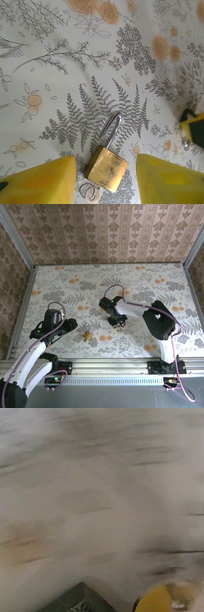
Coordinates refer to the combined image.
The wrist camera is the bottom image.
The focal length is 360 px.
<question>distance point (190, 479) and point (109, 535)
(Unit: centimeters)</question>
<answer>About 2.1 centimeters</answer>
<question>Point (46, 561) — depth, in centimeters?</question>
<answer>About 8.0 centimeters</answer>
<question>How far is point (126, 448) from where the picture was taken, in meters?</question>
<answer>About 0.073 meters</answer>
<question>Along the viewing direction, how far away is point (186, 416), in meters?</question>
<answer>About 0.073 meters</answer>
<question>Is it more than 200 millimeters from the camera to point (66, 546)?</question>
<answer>No</answer>
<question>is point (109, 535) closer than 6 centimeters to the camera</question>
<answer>No</answer>
